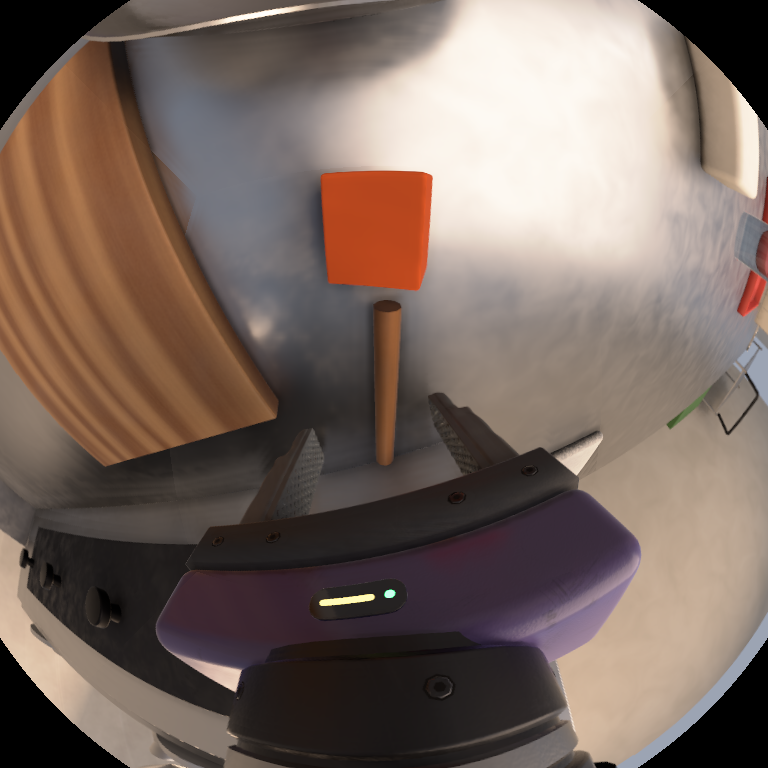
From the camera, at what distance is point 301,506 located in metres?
0.121

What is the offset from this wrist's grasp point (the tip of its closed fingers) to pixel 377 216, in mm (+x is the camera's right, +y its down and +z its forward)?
(3, -107, -71)

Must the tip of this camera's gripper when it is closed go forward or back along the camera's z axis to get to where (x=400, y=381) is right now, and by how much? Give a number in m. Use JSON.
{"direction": "forward", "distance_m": 0.068}

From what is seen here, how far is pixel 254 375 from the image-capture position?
0.202 meters

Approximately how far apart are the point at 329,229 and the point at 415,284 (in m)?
0.051

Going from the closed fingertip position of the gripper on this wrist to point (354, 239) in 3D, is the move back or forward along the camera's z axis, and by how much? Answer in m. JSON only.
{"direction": "back", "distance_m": 0.062}

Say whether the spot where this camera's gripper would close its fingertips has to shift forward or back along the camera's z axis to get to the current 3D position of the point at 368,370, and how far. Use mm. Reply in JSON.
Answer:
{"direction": "forward", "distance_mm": 52}

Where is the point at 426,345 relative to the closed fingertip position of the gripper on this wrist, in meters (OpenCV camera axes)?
(0.042, -0.062, 0.045)

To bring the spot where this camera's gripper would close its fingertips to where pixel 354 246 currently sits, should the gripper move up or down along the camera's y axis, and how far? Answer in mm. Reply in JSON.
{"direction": "up", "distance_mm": 97}

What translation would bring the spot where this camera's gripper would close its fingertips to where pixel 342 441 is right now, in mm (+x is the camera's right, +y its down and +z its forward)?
(-39, 33, 112)

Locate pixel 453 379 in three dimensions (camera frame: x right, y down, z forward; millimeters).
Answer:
(67, -4, 262)

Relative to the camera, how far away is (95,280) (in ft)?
0.345

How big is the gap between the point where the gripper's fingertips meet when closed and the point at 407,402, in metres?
0.094

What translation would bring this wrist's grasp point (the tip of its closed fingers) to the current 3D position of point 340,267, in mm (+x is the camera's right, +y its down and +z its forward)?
(-16, -89, -50)

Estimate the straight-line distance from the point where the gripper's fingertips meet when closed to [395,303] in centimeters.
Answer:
8.8

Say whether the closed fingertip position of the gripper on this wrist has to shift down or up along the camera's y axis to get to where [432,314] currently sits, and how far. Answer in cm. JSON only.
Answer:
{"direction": "up", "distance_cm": 8.3}

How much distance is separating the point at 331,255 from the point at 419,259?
45 millimetres

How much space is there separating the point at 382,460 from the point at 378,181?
0.266 meters

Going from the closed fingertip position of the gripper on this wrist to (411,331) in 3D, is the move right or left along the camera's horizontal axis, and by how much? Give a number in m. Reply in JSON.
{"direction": "right", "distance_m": 0.028}

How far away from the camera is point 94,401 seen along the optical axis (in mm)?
164
